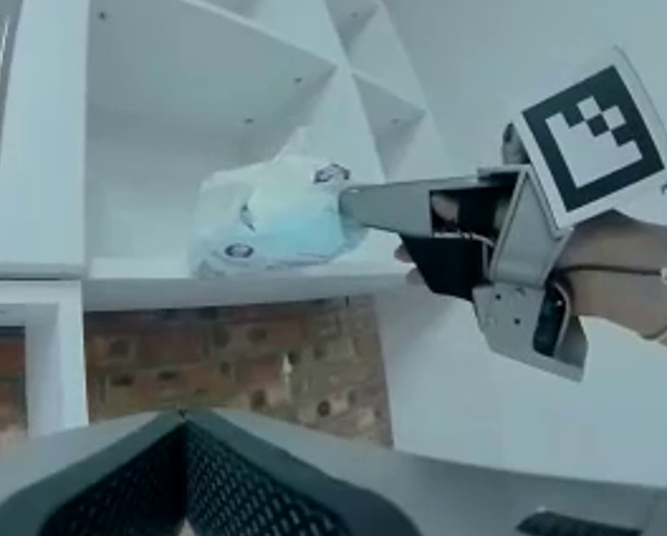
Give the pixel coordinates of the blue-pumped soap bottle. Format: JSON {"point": null}
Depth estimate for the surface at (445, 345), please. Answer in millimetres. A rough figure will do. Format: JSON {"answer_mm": 796}
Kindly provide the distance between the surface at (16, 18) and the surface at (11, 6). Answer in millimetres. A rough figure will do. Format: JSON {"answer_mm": 16}
